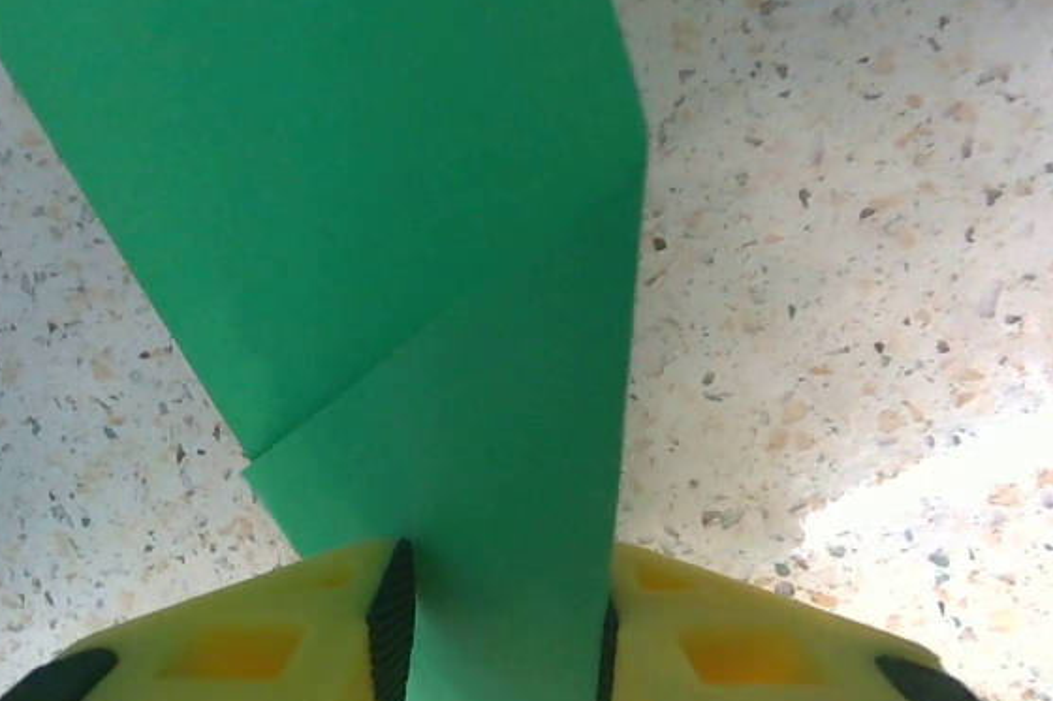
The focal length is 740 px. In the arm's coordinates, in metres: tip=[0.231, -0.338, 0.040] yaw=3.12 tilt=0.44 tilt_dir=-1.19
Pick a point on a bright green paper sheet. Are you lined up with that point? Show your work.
Bright green paper sheet: pixel (330, 87)
Spot straight below the gripper: (496, 569)
Error right in the picture ≈ -0.029 m
Error up in the picture ≈ 0.066 m
Picture right, in the arm's axes = (cos(yaw), sin(yaw)) = (cos(3.12), sin(3.12)) = (-1.000, 0.022)
Picture up, in the arm's axes = (-sin(yaw), cos(yaw)) = (-0.022, -1.000)
Move = error right × picture right + error up × picture up = -0.029 × (-1.000, 0.022) + 0.066 × (-0.022, -1.000) = (0.028, -0.067) m
Target = tip + move = (0.231, -0.338) + (0.028, -0.067) = (0.259, -0.405) m
Distance to move = √(0.028² + (-0.067)²) = 0.073 m
Lined up (within 0.02 m)? 0.073 ≥ 0.02, so no
